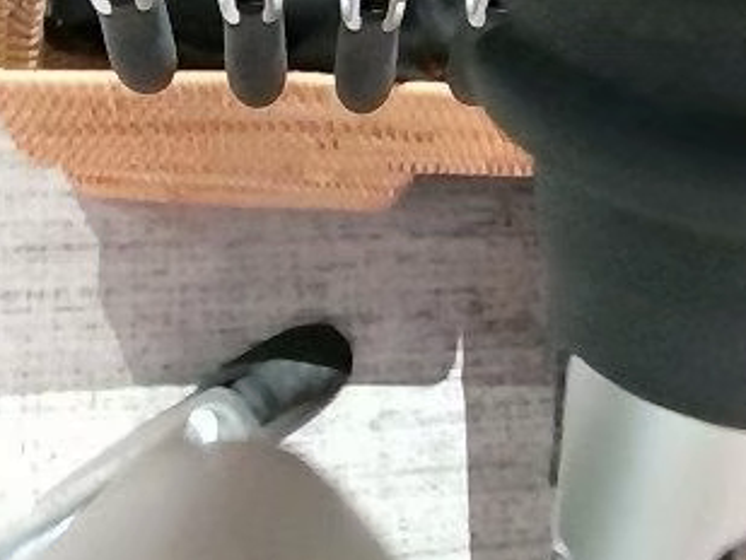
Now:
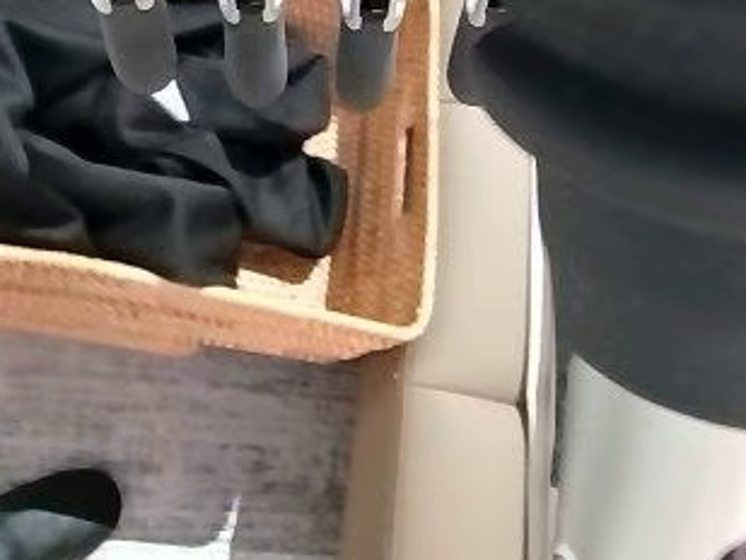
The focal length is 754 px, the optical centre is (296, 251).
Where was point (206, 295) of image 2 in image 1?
[406, 94]
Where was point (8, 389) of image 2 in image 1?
[226, 262]
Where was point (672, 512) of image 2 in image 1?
on the gripper
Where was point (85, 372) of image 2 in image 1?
[292, 236]
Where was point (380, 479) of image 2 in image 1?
hidden
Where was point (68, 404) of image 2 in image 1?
[283, 267]
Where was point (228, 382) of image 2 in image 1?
[428, 231]
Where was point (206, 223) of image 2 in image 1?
hidden
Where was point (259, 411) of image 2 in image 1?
[466, 252]
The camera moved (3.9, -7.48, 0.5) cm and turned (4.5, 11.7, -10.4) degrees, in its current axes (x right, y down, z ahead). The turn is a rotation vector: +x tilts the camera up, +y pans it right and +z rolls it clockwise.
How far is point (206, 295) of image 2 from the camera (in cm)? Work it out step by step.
Same point in image 1: (406, 94)
Lens distortion: small
Corrected for the turn = (406, 94) rotated by (-4.5, -11.7, 10.4) degrees = (272, 164)
Parallax in y = 164 - 295 = -131 px
Pixels from centre = 164 - 251 = -87 px
Depth = (focal length * move down - pixels from centre * move ahead) / parallax = (754 * (-7.48) - (-87) * 0.5) / (-131) = (-5639.92 - (-43.5)) / (-131) = -5596.42 / (-131) = 42.7 cm
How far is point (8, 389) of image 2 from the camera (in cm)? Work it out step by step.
Same point in image 1: (226, 262)
Lens distortion: small
Corrected for the turn = (226, 262) rotated by (-4.5, -11.7, 10.4) degrees = (59, 295)
Parallax in y = 295 - 389 = -94 px
Pixels from centre = 295 - 251 = 44 px
Depth = (focal length * move down - pixels from centre * move ahead) / parallax = (754 * (-7.48) - 44 * 0.5) / (-94) = (-5639.92 - 22) / (-94) = -5661.92 / (-94) = 60.2 cm
